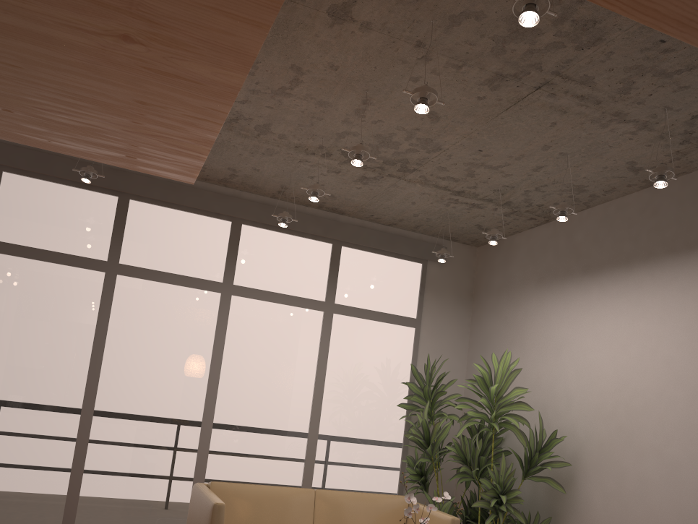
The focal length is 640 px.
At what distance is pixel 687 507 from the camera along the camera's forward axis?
3963mm

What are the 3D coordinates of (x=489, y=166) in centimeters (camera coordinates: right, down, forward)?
(106, -71, 491)

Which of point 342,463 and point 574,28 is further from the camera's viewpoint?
point 342,463

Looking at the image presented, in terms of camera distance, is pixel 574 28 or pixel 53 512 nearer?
pixel 574 28

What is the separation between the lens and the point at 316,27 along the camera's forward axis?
347 centimetres

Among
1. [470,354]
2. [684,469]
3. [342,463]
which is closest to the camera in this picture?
[684,469]

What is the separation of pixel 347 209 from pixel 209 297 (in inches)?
62.5

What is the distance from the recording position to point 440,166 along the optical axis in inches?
198

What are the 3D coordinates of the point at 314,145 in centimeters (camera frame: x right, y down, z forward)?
(-26, -87, 493)

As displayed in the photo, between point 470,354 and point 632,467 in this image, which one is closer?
point 632,467

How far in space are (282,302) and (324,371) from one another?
785 millimetres

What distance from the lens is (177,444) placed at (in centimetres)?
553

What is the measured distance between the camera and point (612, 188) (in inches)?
198

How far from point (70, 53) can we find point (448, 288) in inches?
196

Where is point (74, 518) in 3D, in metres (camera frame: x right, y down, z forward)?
(-2.29, 2.13, 5.12)

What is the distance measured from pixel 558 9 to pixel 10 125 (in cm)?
266

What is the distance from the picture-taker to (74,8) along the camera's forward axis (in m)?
2.14

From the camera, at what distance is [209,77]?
248 centimetres

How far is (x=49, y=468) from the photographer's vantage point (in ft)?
16.8

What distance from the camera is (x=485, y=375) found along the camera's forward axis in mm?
4948

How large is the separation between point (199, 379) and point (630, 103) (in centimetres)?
405

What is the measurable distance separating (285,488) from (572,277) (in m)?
2.99

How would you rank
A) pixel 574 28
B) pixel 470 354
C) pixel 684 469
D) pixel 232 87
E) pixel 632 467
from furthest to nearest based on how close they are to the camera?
pixel 470 354, pixel 632 467, pixel 684 469, pixel 574 28, pixel 232 87
